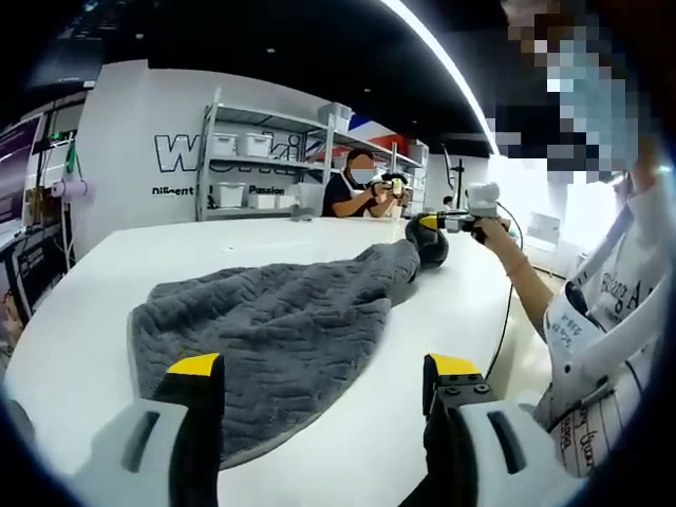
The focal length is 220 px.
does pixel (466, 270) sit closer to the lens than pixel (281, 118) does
Yes
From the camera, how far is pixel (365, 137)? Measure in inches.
156.2 in
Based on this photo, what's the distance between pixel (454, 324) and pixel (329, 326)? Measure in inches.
7.5 in
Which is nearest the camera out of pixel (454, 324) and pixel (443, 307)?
Pixel (454, 324)
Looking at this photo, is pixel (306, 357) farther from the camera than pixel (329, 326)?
No
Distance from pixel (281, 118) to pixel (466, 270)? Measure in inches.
100.0 in
